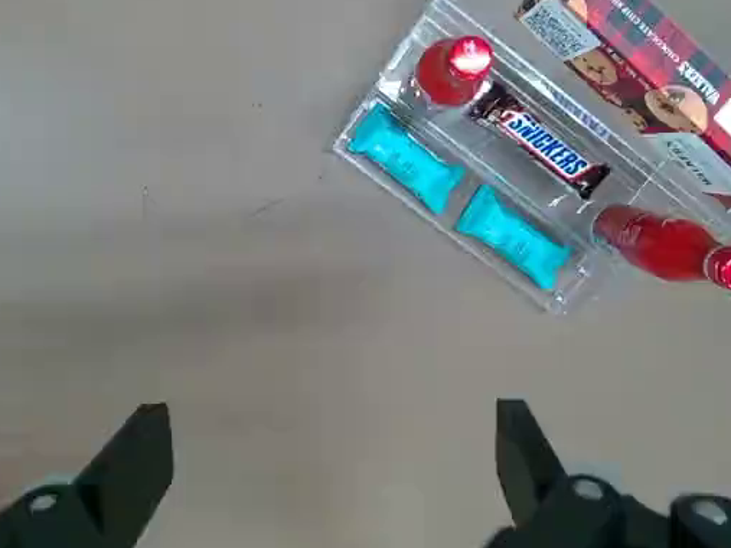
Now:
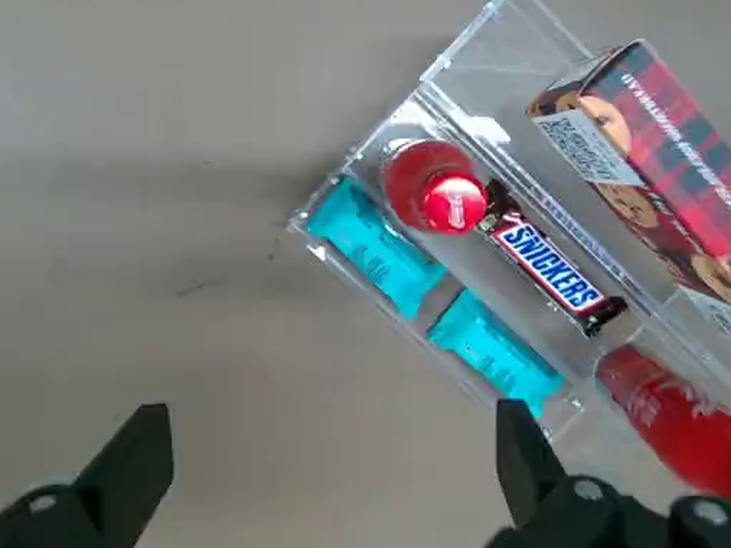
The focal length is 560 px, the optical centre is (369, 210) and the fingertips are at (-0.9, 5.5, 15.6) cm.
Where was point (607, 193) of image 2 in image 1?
[580, 65]
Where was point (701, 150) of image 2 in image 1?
[638, 12]
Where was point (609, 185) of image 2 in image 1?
[580, 56]
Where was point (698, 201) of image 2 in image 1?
[640, 48]
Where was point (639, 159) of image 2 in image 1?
[595, 23]
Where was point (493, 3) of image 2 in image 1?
out of view
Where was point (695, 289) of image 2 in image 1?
[656, 131]
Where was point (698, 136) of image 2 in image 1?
[635, 2]
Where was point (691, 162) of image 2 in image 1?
[632, 21]
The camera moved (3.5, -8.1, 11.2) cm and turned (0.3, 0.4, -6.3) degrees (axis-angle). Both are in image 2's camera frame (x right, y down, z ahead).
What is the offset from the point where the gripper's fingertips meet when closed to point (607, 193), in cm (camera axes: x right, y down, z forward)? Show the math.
Match in image 1: (580, 65)
Lens distortion: small
Without the rotation = (580, 65) rotated by (-0.3, -0.4, 6.3) degrees = (590, 92)
Disparity in y = 92 - 193 = -101 px
Pixels from centre = 92 - 210 = -118 px
Depth = (focal length * move down - pixels from centre * move ahead) / disparity = (560 * (-8.1) - (-118) * 11.2) / (-101) = (-4536 - (-1321.6)) / (-101) = -3214.4 / (-101) = 31.8 cm
Right of the camera = (x - centre x) * depth / focal length = (607 - 369) * 31.8 / 560 = 13.5 cm
Down from the camera = (y - centre y) * depth / focal length = (193 - 210) * 31.8 / 560 = -1.0 cm
Offset = (right, down, depth) - fingertips = (13.5, -1.0, 31.8) - (-0.9, 5.5, 15.6) = (14.4, -6.5, 16.2) cm
Would the fingertips close on that exact spot? no
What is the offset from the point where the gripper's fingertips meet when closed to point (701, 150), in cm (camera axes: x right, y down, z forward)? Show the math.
Match in image 1: (638, 12)
Lens distortion: small
Without the rotation = (638, 12) rotated by (-0.3, -0.4, 6.3) degrees = (653, 46)
Disparity in y = 46 - 150 = -104 px
Pixels from centre = 46 - 210 = -164 px
Depth = (focal length * move down - pixels from centre * move ahead) / disparity = (560 * (-8.1) - (-164) * 11.2) / (-104) = (-4536 - (-1836.8)) / (-104) = -2699.2 / (-104) = 26.0 cm
Right of the camera ≈ 15.6 cm
Down from the camera ≈ -2.8 cm
Offset = (right, down, depth) - fingertips = (15.6, -2.8, 26.0) - (-0.9, 5.5, 15.6) = (16.5, -8.3, 10.4) cm
Would the fingertips close on that exact spot? no
